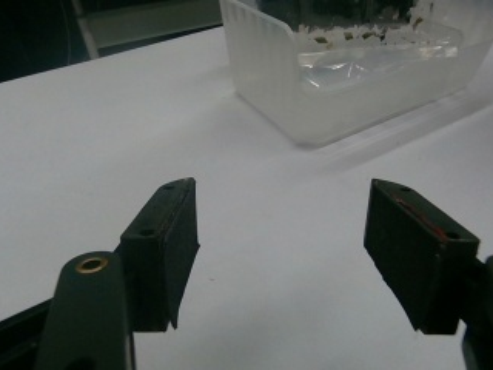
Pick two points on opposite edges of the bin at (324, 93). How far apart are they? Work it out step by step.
Physical span ≈ 22.9 cm
Edges: (233, 73), (475, 73)
Span in pixels = 475 - 233 = 242 px
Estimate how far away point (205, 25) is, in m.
1.73
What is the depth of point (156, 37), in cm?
163.4
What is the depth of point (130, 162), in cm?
26.3
